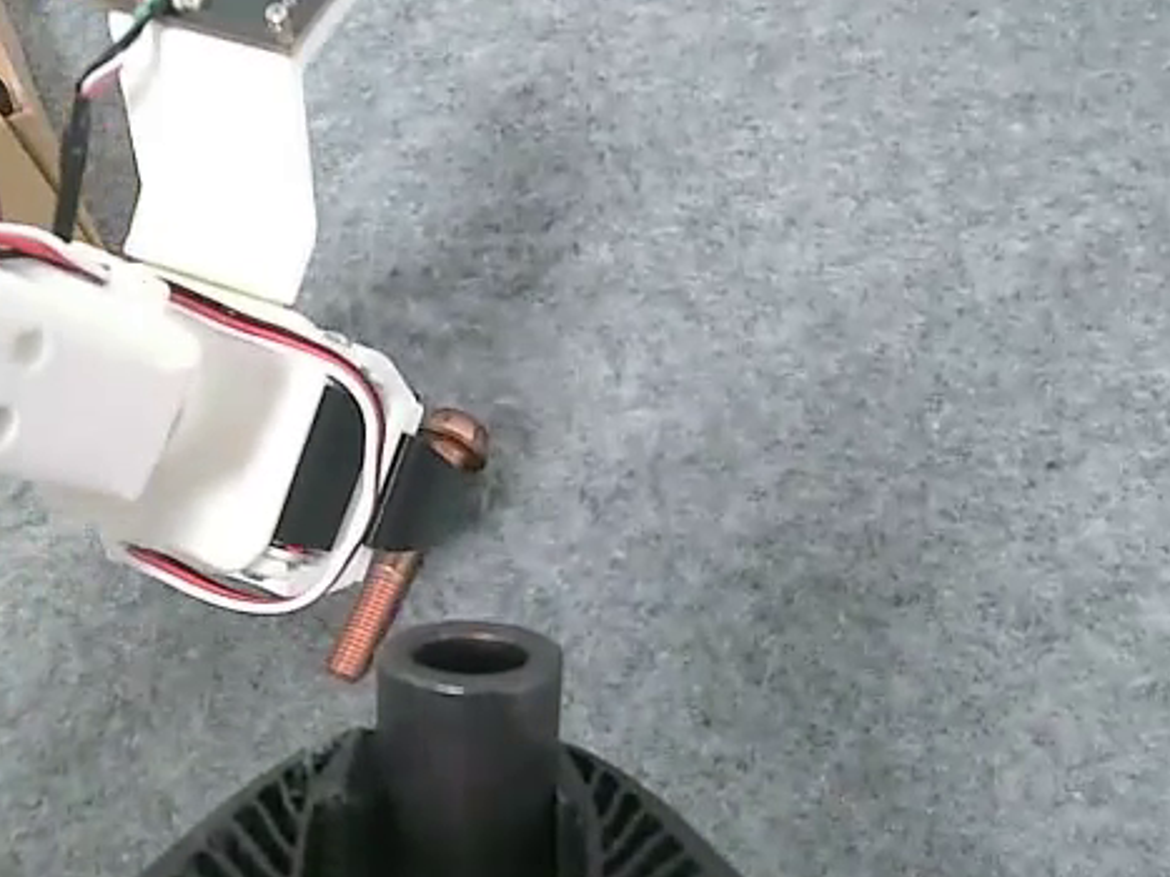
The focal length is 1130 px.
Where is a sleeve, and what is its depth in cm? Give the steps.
Location: (462, 860)
Opposite edges: (389, 811), (554, 811)
Span in the image = 554 − 389 = 165 px
Actual span ≈ 1.8 cm
Depth = focal length × actual span / span in the image = 1130 × 1.8 / 165 = 12.3 cm
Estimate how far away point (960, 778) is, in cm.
26.5
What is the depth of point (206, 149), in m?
0.209
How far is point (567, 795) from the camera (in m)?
0.122
